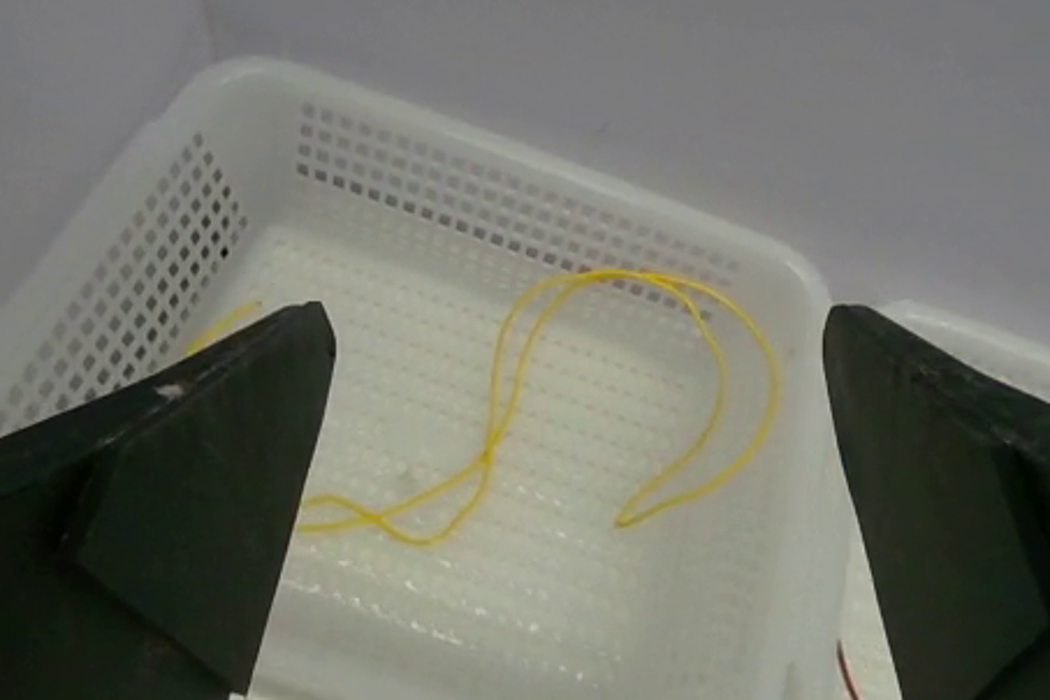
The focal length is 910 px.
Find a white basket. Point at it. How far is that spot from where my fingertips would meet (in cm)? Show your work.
Where the fingertips would meet: pixel (575, 320), depth: about 14.9 cm
White basket: pixel (555, 636), depth: about 44.3 cm
Forward = object depth - fingertip depth = 44.3 - 14.9 = 29.4 cm
Right of the fingertips: about -2.2 cm
Down from the fingertips: about 18.7 cm
Straight-line distance = sqrt(forward^2 + right^2 + down^2) = sqrt(29.4^2 + (-2.2)^2 + 18.7^2) = 34.9 cm
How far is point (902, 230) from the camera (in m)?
0.462
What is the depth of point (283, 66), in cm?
46.6
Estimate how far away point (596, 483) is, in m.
0.489
